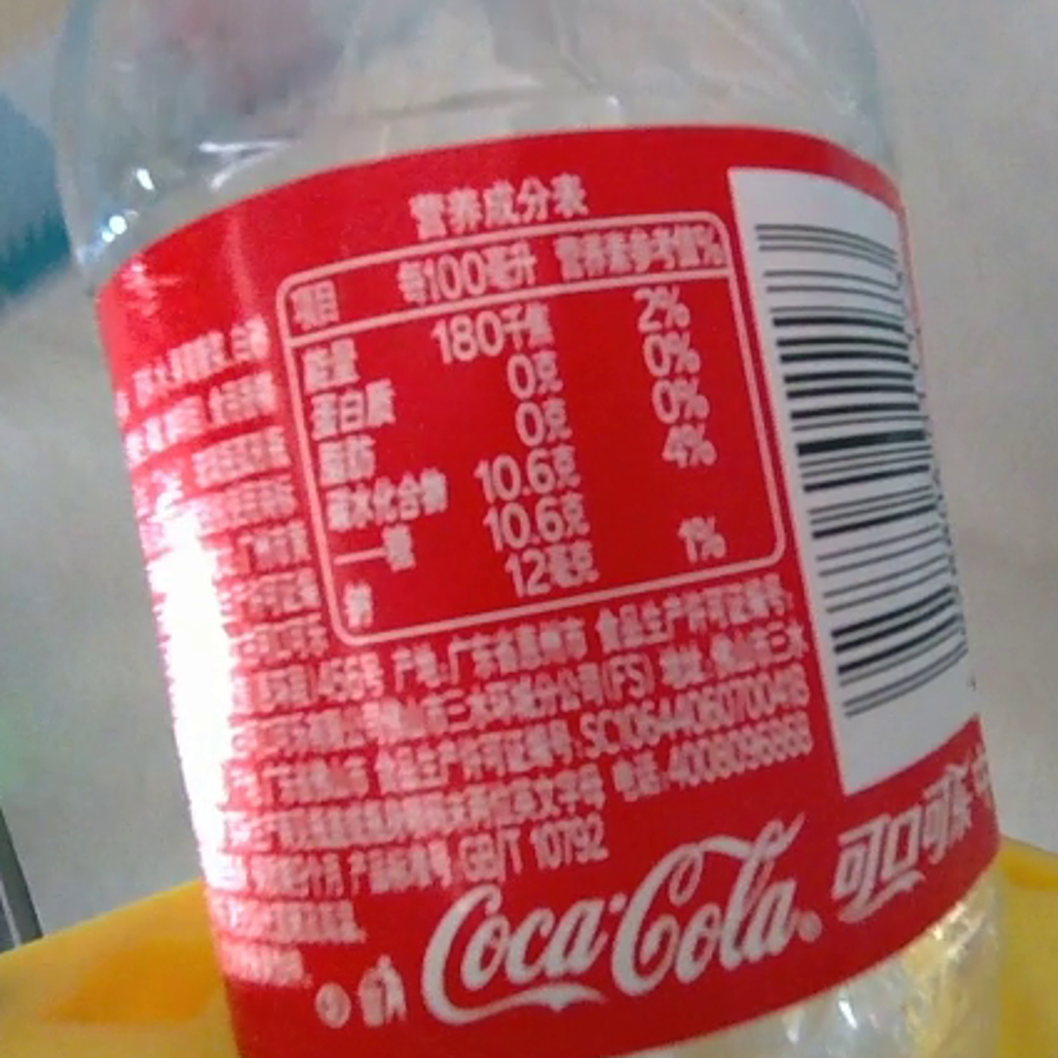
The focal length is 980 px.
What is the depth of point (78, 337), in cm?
52.8
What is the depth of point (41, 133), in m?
0.558
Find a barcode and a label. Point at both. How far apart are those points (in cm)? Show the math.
Barcode: pixel (830, 287), depth ~ 6.1 cm
Label: pixel (531, 439), depth ~ 5.1 cm
Difference in the image plane ~ 2.0 cm
Depth difference = 6.1 - 5.1 = 1.0 cm
Total distance = sqrt(difference in the image plane**2 + depth difference**2) = sqrt(2.0**2 + 1.0**2) = 2.2 cm
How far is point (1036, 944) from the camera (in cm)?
6.8
